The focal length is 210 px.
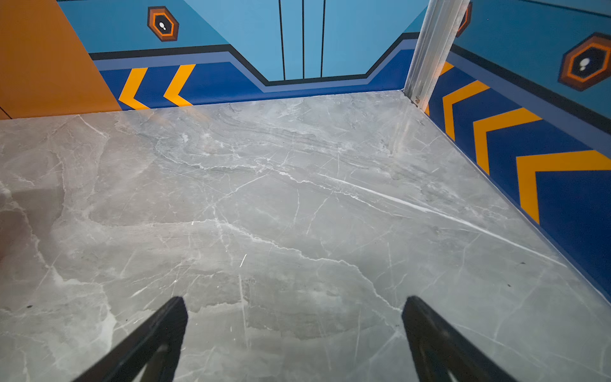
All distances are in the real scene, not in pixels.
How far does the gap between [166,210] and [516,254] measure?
0.341 meters

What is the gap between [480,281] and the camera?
176 millimetres

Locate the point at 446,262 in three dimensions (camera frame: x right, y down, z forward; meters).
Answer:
(0.129, 0.063, 0.187)

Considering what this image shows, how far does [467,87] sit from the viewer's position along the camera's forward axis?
1.119 ft

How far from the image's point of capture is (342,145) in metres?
0.301

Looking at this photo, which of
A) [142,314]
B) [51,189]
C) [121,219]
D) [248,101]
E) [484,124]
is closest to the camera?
[142,314]

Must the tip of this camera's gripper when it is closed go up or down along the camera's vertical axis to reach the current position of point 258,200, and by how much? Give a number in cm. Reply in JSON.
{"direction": "up", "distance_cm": 3.5}

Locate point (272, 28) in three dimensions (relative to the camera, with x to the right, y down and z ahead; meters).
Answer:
(-0.045, -0.243, 0.355)

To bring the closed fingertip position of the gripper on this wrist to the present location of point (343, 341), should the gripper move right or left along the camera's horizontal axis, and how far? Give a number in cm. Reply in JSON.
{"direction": "right", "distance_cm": 3.2}

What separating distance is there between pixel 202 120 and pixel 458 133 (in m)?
0.434

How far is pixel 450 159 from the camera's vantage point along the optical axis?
27.7cm

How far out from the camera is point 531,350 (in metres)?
0.146

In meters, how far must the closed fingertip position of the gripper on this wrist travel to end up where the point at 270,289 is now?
0.089

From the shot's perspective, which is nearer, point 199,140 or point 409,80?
point 199,140

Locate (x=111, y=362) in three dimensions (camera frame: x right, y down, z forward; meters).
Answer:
(-0.054, 0.048, 0.062)

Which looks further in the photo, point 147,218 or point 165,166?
point 165,166

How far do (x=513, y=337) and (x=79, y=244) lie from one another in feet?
1.220

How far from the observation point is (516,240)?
200 mm

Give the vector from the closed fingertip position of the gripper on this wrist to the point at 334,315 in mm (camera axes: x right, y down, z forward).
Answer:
(28, 41, 68)

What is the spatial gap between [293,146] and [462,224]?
0.210 meters

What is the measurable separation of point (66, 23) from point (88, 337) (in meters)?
0.420

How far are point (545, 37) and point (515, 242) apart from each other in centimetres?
22.0

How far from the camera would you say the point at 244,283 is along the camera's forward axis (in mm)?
179

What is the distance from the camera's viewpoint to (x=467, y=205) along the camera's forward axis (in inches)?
8.96

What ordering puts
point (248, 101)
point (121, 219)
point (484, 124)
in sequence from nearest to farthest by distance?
point (121, 219) < point (484, 124) < point (248, 101)

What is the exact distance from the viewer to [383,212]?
0.224 m
